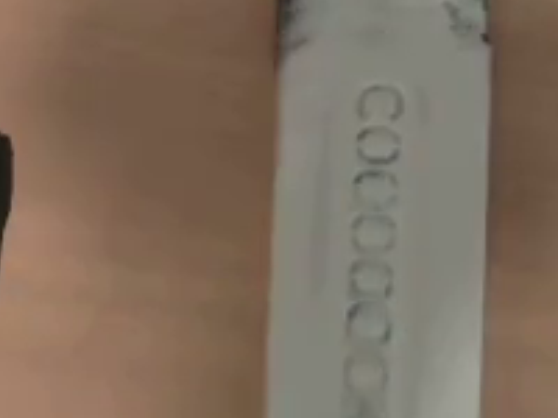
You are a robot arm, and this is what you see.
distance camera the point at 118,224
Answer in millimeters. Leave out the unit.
202

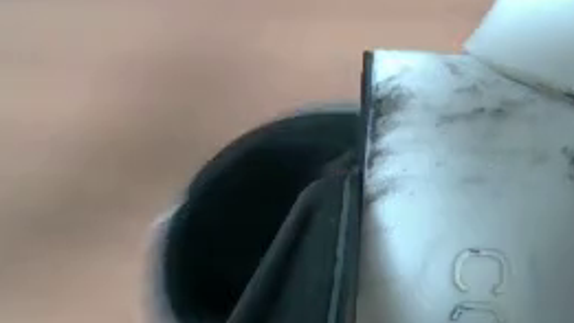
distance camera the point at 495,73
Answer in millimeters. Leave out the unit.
133

